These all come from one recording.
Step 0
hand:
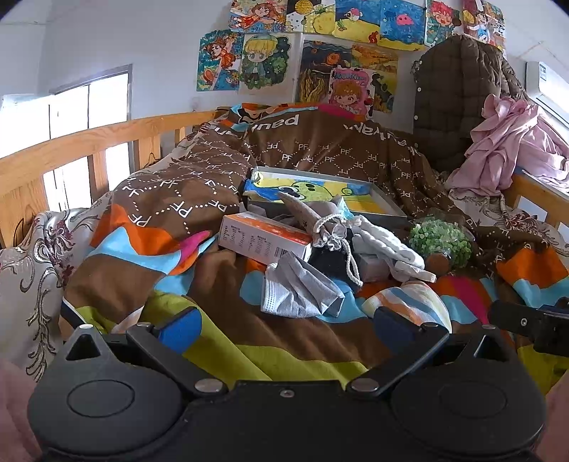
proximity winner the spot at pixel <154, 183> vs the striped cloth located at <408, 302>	The striped cloth located at <408, 302>.
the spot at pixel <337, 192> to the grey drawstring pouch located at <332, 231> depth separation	37.2 cm.
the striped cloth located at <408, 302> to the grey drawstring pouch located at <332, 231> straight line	13.7 cm.
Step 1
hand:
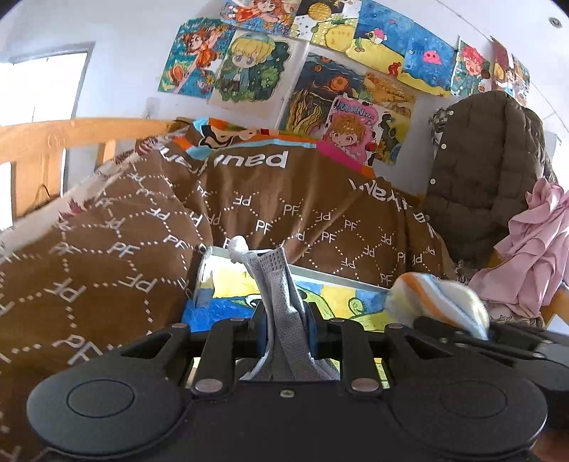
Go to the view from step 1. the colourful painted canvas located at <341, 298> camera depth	45.0 cm.
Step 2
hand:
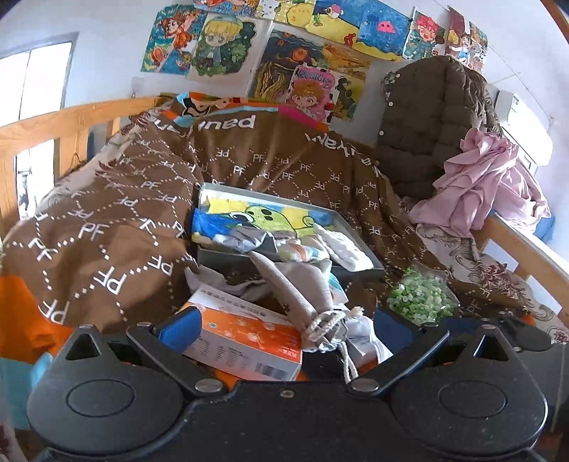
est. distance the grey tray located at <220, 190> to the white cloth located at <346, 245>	30.5 cm.
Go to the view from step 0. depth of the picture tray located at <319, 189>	72.2 cm.
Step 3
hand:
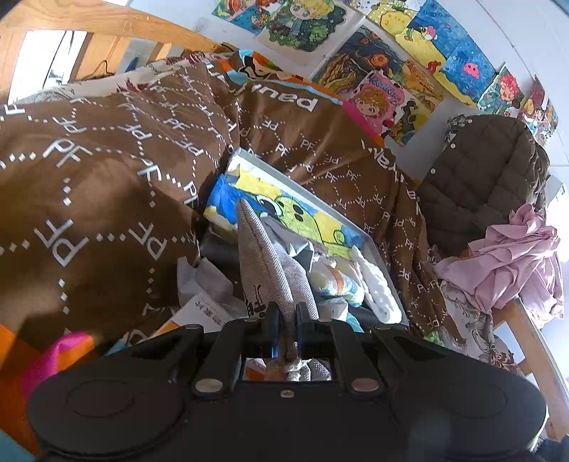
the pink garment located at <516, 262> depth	54.4 cm.
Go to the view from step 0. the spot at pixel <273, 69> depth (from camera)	118.1 cm.
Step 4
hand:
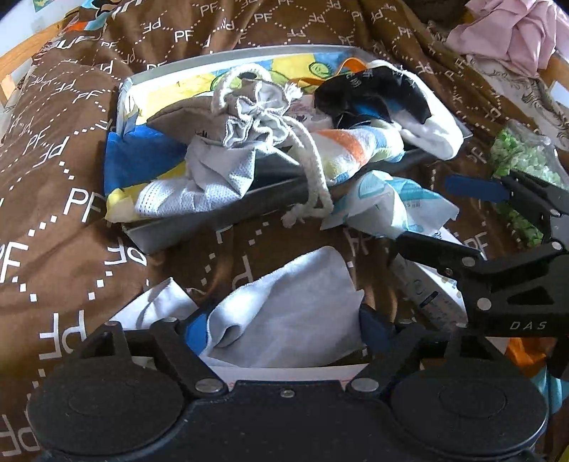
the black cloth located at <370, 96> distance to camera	18.8 cm.
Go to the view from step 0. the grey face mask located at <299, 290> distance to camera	28.1 cm.
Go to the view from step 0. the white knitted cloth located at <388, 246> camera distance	37.3 cm.
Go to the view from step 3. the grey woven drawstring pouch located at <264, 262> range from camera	14.5 cm.
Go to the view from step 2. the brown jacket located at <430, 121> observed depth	83.3 cm.
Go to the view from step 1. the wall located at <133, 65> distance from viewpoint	82.8 cm.
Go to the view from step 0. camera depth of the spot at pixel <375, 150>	87.3 cm.
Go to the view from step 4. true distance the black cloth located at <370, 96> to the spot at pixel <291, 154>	9.9 cm.
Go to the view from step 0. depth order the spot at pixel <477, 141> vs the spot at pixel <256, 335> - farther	The spot at pixel <477, 141>.
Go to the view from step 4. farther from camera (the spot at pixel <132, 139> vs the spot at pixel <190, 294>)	The spot at pixel <132, 139>.
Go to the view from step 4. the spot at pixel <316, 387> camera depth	6.0 cm.
